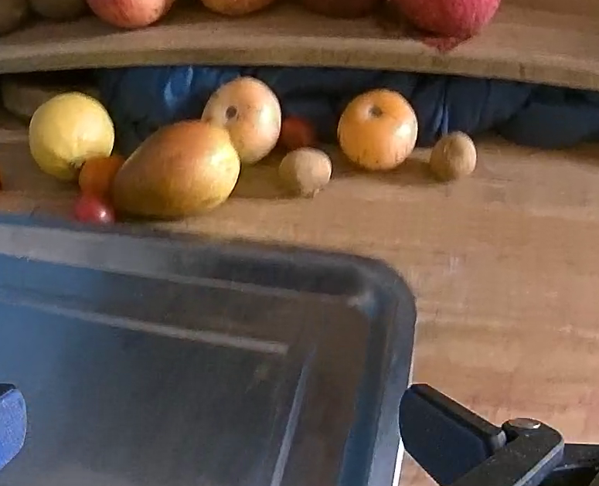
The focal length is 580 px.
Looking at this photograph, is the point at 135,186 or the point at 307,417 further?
the point at 135,186

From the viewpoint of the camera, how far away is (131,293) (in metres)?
0.279

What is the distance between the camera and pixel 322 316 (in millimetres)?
264

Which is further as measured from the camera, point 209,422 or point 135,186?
point 135,186

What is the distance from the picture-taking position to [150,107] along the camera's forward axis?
35.8cm

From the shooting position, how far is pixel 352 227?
0.311m

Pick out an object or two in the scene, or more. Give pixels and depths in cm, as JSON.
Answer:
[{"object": "red tomato", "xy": [94, 207], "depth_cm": 30.8}, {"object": "brown pear", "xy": [179, 171], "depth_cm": 29.6}, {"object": "wooden shelf", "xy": [593, 43], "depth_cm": 32.4}, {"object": "yellow lemon", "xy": [71, 134], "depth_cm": 32.8}, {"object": "empty metal tray", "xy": [392, 329], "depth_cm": 24.5}, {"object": "pale apple", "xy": [245, 118], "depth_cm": 33.0}]

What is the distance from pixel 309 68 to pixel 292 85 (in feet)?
0.053

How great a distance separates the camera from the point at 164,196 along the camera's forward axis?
301mm

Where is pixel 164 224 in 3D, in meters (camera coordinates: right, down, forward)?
(-0.076, -0.011, 0.318)

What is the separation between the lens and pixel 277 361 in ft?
0.819

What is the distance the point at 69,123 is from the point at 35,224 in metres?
0.070

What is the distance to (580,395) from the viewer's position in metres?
0.226

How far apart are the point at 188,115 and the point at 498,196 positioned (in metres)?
0.198

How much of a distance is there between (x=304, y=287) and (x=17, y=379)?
14.4 centimetres

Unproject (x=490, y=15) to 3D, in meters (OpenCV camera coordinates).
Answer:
(0.119, -0.136, 0.318)

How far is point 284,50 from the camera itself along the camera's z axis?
0.335 metres

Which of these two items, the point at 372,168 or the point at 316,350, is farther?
the point at 372,168
